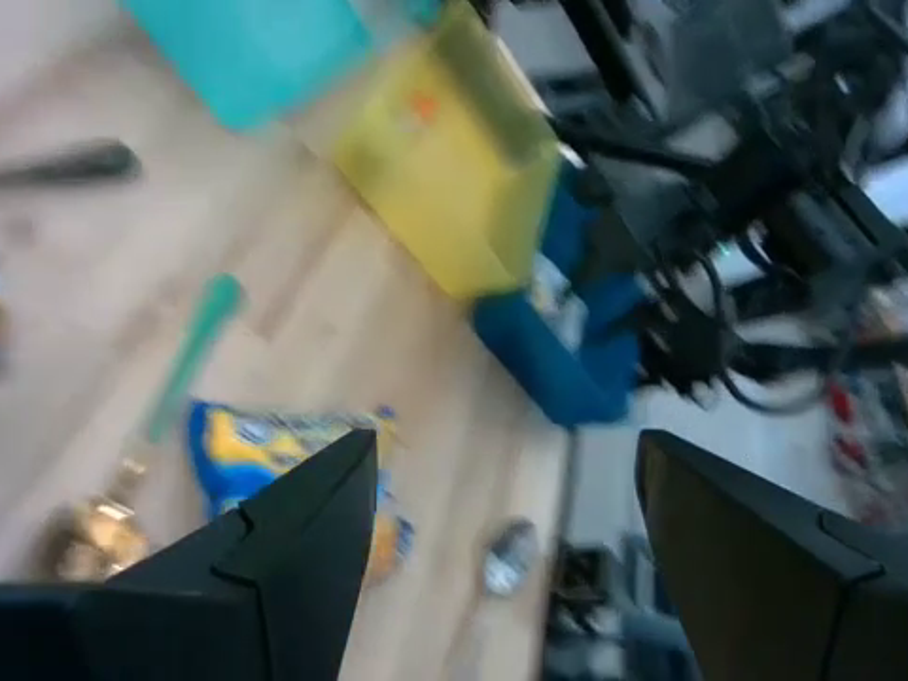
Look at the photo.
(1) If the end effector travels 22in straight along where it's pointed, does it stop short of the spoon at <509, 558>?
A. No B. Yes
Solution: A. No
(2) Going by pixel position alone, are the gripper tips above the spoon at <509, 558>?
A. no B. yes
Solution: B. yes
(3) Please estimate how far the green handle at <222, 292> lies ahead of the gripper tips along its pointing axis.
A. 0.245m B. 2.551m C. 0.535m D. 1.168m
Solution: A. 0.245m
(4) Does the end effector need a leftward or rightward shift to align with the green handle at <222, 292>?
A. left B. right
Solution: A. left
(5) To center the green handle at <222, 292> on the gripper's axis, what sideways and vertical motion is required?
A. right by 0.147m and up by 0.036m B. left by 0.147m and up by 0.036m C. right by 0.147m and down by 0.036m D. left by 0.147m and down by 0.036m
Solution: D. left by 0.147m and down by 0.036m
